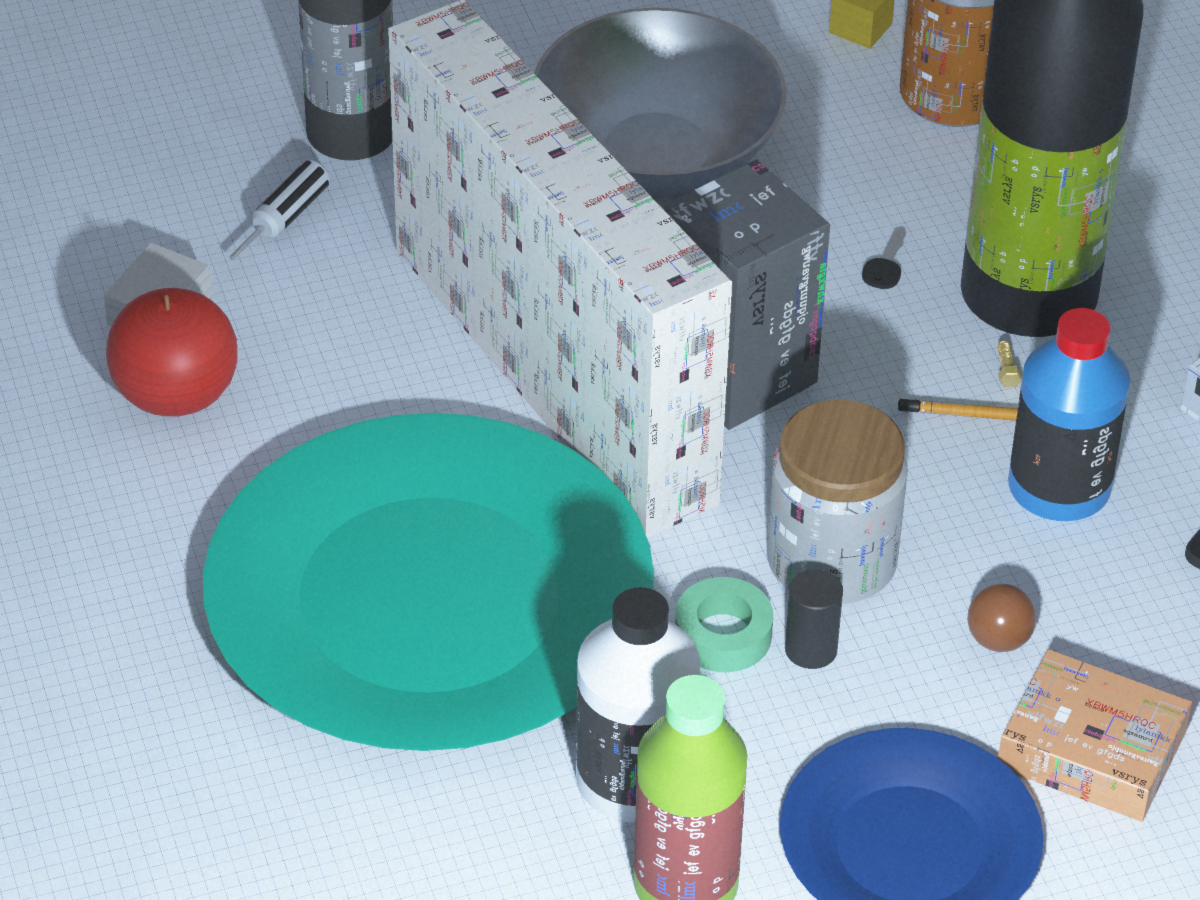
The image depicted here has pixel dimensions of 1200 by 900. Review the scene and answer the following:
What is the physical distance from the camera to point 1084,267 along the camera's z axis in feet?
7.333

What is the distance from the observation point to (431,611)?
209.8cm

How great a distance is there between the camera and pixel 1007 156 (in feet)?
7.130

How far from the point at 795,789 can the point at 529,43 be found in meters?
0.674

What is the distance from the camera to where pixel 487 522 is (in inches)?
84.51

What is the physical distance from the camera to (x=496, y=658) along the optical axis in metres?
2.074

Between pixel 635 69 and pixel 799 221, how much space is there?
12.23 inches

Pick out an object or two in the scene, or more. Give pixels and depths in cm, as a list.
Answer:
- box (559,265): 209.5 cm

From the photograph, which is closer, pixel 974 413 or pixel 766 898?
pixel 766 898

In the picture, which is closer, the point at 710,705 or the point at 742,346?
the point at 710,705

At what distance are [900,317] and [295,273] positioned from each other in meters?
0.385

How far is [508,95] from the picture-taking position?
213.6 cm

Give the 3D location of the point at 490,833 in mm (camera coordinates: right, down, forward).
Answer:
(-60, 212, 1992)

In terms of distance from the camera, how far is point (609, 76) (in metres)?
2.404

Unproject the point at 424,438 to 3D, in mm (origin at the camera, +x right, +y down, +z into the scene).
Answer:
(-106, -7, 2177)

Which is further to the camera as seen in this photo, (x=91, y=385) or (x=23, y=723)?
(x=91, y=385)

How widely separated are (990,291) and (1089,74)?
0.191 meters

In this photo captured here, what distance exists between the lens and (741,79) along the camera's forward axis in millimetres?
2389
